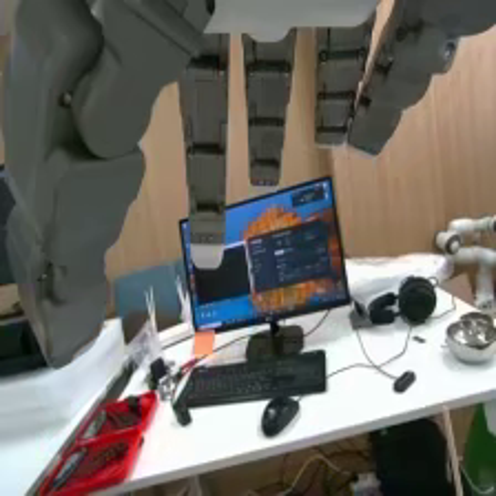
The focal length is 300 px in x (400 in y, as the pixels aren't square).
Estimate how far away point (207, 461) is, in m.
0.686
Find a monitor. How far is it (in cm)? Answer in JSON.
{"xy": [282, 253], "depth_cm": 102.1}
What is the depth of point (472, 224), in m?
2.297
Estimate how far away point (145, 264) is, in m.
2.828
